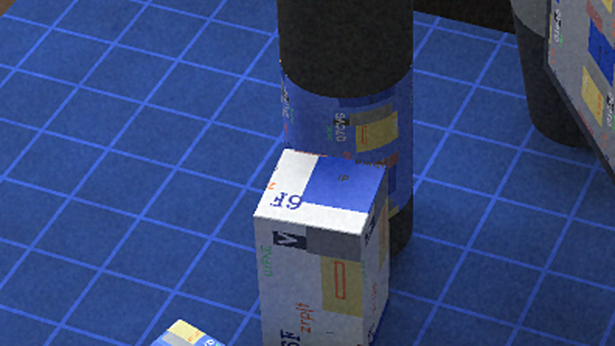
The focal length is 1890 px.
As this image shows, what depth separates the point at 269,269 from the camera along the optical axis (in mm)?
1202

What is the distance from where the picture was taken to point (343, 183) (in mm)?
1192

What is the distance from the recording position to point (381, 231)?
1.219 meters

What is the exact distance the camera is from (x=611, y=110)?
118.6cm

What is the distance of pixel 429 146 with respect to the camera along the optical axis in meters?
1.408

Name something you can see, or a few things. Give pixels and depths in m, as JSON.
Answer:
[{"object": "bottle", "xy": [348, 30], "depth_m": 1.174}]
